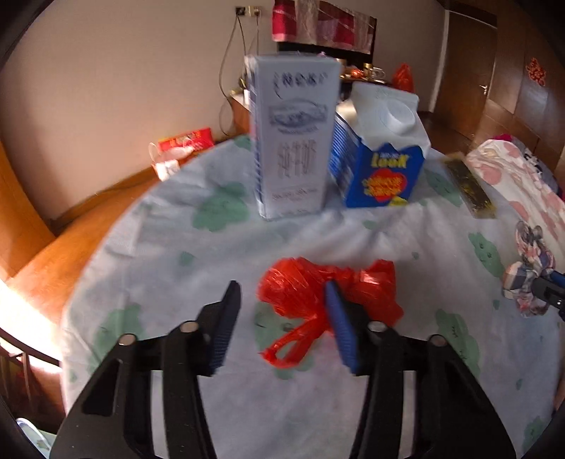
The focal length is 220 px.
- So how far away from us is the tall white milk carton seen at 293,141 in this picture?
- ~13.7 cm
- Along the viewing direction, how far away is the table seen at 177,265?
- ~14.8 cm
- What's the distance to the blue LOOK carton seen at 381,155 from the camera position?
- ~15.9 cm
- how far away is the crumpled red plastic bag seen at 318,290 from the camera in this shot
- ~11.4 cm
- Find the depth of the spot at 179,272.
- ~14.5 cm
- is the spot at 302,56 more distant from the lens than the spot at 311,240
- no
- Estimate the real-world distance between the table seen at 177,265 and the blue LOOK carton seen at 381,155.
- ~18.3 cm
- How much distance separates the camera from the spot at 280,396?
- ~9.7 cm
